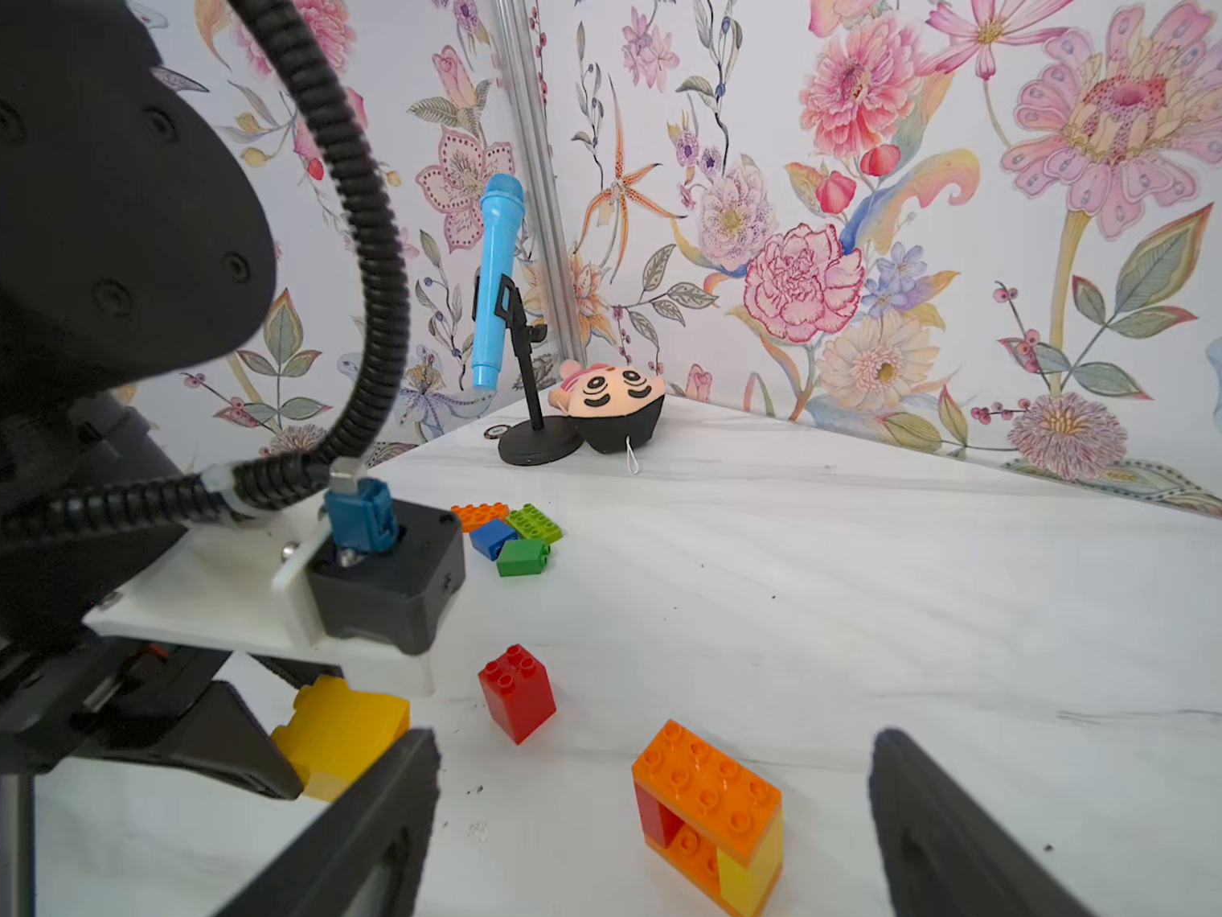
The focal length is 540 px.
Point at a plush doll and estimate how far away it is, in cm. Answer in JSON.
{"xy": [608, 396], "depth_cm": 61.7}
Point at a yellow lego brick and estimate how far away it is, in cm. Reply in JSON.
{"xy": [345, 725], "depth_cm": 20.5}
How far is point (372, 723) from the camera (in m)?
0.209
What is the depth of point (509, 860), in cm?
28.3
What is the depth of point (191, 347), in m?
0.100
